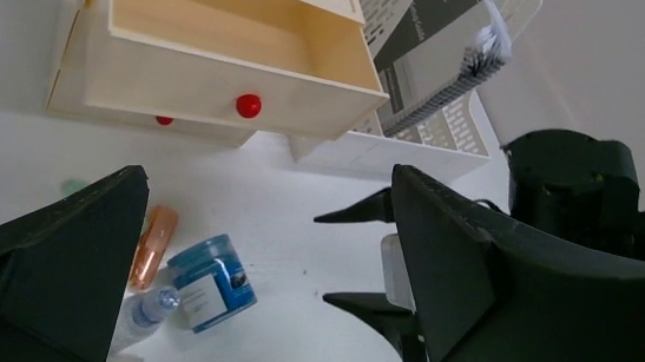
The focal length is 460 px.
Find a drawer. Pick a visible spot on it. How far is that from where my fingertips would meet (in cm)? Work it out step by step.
Where the fingertips would meet: at (265, 174), depth ≈ 14.9 cm
Drawer: at (169, 28), depth ≈ 38.8 cm
Ahead = object depth - fingertip depth = 38.8 - 14.9 = 23.9 cm
Right of the fingertips ≈ -9.1 cm
Down from the fingertips ≈ -9.7 cm
Distance = sqrt(ahead^2 + right^2 + down^2) = sqrt(23.9^2 + (-9.1)^2 + (-9.7)^2) = 27.4 cm
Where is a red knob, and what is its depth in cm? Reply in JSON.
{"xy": [248, 103], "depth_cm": 33.8}
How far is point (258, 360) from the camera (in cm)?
45.5
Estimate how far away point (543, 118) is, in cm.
90.1
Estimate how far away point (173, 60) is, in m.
0.292
